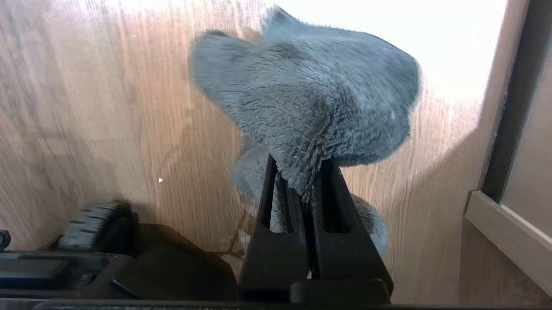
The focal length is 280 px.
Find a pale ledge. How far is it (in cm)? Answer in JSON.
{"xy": [504, 233], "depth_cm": 43.0}
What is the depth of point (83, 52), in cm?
44.3
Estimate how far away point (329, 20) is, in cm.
42.2
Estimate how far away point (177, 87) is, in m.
0.458
